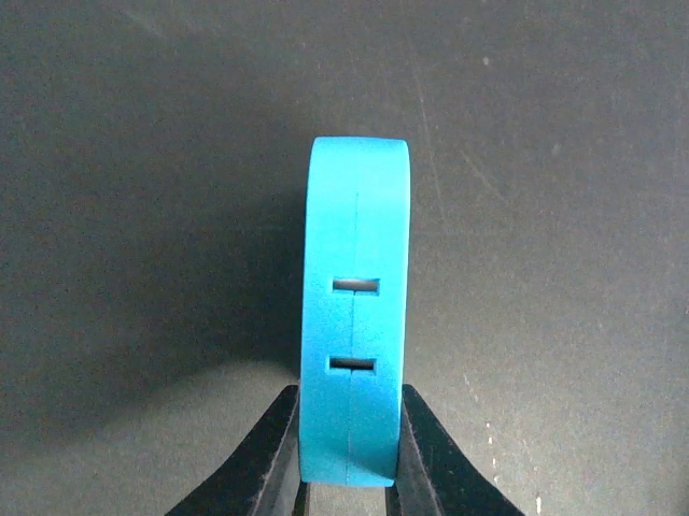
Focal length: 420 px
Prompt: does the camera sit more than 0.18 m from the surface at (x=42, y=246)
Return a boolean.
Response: False

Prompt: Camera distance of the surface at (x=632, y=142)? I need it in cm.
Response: The depth is 16.8 cm.

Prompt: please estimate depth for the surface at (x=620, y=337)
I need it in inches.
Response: Approximately 6.6 in.

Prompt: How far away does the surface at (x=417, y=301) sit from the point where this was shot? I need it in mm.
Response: It's roughly 134 mm from the lens.

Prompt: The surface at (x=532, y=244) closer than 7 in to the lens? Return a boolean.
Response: True

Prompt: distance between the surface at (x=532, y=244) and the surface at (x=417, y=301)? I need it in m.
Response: 0.051 m

